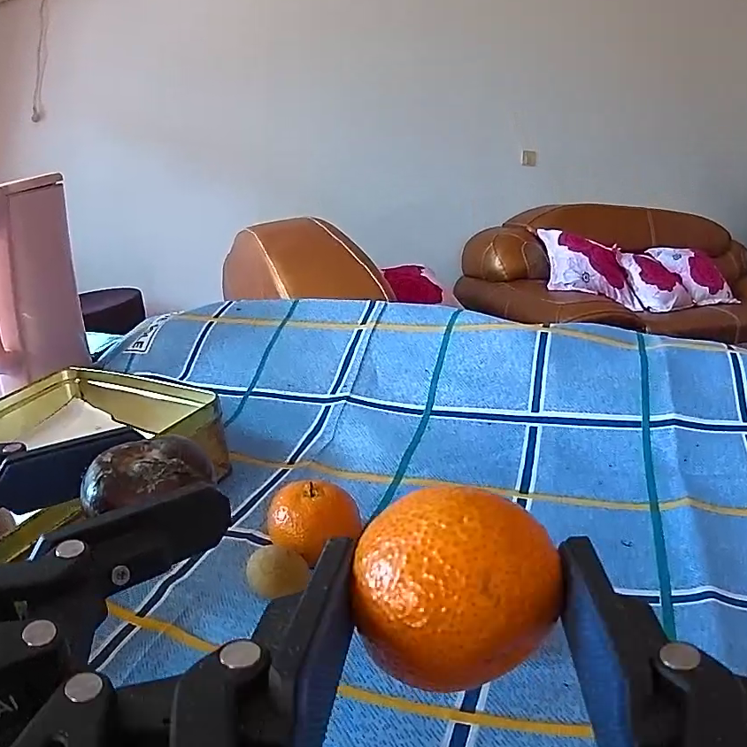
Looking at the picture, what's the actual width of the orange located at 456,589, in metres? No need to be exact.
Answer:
0.04 metres
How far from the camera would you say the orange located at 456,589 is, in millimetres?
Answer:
93 millimetres
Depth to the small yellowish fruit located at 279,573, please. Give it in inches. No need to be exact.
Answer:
9 inches
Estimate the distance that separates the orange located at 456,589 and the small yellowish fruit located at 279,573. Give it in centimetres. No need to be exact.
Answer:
15 centimetres
